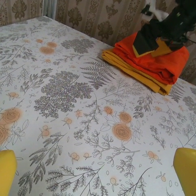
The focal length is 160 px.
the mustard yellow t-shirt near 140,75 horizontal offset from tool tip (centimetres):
right by 13.1
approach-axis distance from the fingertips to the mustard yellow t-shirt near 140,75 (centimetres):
36.1
